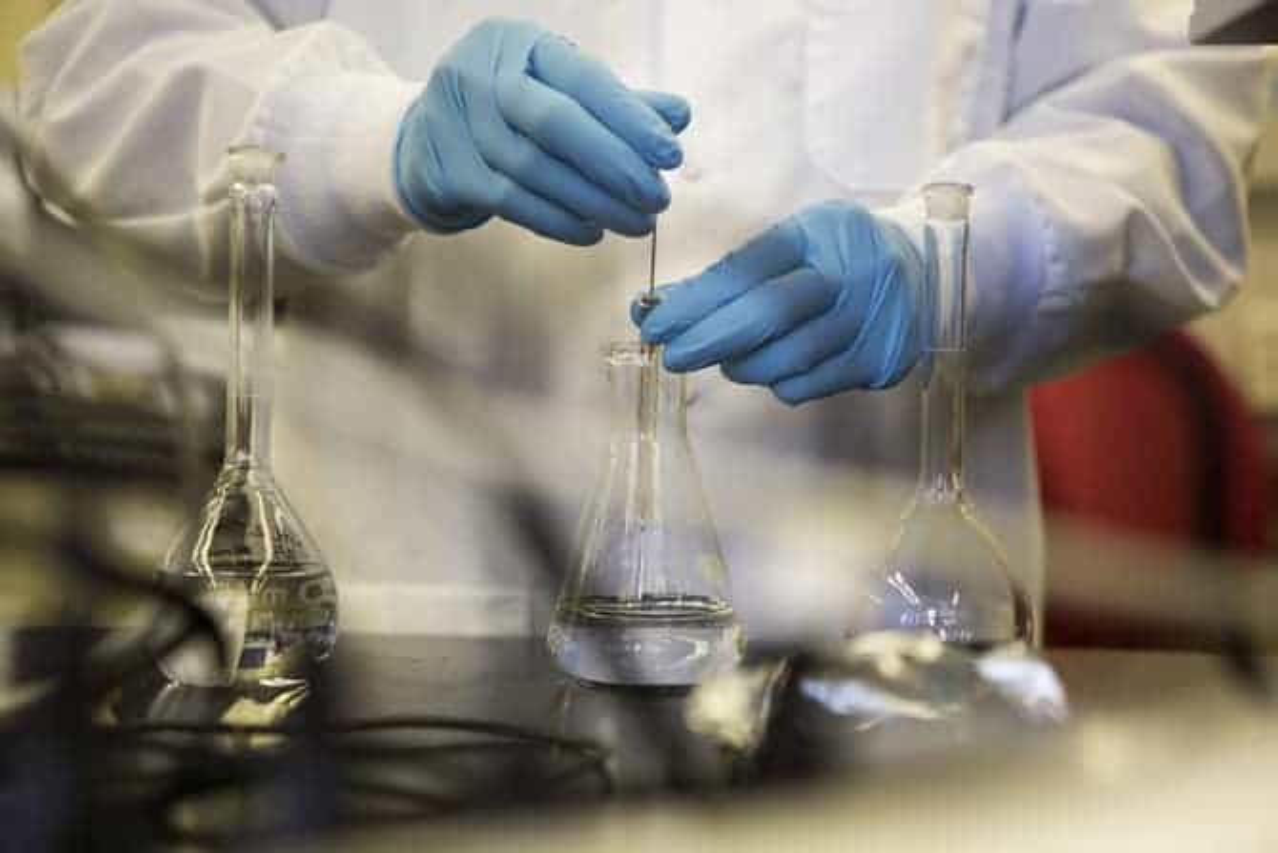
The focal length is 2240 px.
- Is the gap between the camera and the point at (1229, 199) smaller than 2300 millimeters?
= yep
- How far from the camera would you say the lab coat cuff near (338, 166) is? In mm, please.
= 1198
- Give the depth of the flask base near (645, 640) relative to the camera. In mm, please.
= 934
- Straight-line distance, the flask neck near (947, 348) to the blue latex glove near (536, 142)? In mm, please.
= 264
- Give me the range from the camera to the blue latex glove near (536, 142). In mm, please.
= 1107
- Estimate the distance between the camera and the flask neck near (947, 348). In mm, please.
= 947
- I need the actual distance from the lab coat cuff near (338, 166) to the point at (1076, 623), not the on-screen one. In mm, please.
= 668
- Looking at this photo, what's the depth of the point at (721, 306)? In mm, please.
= 1079
